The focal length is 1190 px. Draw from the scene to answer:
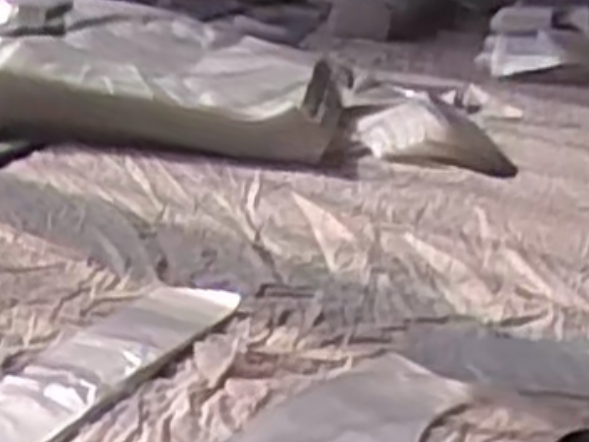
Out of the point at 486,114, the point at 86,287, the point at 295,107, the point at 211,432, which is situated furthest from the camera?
the point at 486,114

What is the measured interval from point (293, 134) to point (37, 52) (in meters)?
0.258

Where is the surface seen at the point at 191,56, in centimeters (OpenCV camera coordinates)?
(-10.5, -16.8, 121.7)

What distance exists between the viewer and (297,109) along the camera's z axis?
3.577 feet

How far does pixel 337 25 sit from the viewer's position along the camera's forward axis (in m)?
1.804

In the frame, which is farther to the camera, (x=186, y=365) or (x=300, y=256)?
(x=300, y=256)

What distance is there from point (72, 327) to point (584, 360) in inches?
12.59

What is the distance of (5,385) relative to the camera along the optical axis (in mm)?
665

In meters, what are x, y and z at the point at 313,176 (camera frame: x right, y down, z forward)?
(0.016, -0.038, 1.048)

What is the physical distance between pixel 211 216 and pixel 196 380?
0.275 metres

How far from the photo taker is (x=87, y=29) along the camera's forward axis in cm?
124.0

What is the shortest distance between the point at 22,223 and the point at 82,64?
0.866 ft

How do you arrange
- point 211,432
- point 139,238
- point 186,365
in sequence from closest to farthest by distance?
point 211,432
point 186,365
point 139,238

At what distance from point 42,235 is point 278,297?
0.198 metres

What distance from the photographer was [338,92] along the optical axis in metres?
1.227

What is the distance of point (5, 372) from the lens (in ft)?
2.241

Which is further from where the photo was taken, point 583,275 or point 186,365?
point 583,275

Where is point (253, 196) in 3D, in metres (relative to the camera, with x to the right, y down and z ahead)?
(-0.035, -0.020, 1.000)

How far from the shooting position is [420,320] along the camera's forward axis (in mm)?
804

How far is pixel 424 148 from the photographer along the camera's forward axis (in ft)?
3.731

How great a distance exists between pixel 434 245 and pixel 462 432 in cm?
28.8

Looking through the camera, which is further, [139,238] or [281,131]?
[281,131]

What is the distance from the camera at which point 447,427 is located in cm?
67.4
